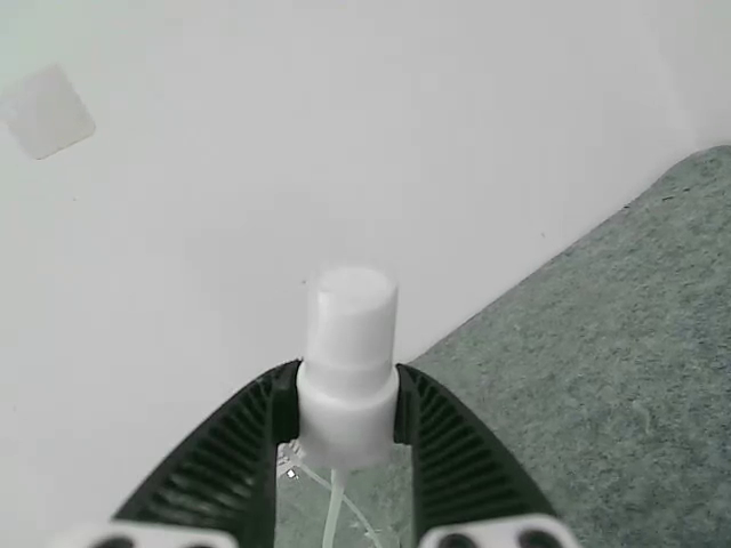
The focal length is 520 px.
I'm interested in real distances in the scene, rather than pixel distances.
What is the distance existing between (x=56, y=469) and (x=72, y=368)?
0.099 metres

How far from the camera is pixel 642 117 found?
16.67 inches

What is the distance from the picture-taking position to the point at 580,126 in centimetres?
41.7

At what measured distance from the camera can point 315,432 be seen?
4.65 inches

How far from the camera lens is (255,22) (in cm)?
34.4

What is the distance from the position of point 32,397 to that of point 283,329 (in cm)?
20.9

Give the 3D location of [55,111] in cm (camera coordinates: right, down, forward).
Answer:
(-20.0, -10.6, 34.1)

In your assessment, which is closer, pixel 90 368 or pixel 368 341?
pixel 368 341

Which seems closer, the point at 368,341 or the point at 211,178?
the point at 368,341

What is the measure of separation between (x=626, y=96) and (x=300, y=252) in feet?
0.950

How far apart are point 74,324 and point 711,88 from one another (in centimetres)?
53.5

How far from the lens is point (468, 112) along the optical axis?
1.305ft

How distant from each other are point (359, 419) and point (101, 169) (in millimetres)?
322

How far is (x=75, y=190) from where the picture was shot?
1.189ft

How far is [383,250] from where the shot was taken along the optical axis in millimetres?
422

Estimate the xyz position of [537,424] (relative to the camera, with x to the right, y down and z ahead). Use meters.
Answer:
(0.103, 0.088, 0.300)

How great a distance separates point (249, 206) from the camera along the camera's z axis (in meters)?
0.391

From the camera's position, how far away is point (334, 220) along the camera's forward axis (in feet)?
1.336

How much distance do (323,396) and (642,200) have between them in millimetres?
397

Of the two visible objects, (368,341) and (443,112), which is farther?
(443,112)

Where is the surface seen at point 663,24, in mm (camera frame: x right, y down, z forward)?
(233, -191, 397)
